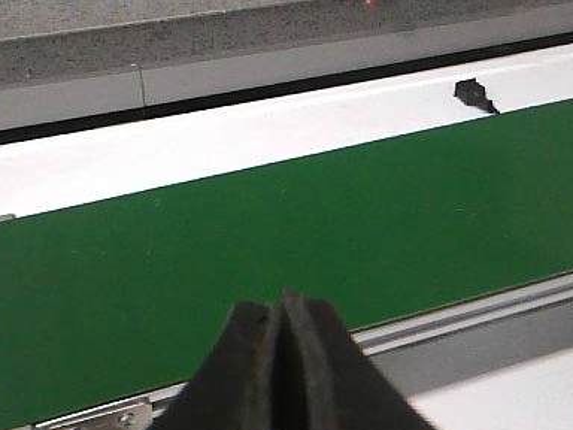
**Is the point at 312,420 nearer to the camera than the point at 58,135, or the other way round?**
the point at 312,420

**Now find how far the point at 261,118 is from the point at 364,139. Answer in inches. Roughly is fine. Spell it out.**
four inches

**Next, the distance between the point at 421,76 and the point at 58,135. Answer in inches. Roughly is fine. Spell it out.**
thirteen inches

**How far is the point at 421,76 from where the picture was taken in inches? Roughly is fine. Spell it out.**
twenty-eight inches

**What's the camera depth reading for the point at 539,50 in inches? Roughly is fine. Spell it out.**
twenty-nine inches

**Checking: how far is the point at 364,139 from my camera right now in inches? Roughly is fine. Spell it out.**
twenty-five inches

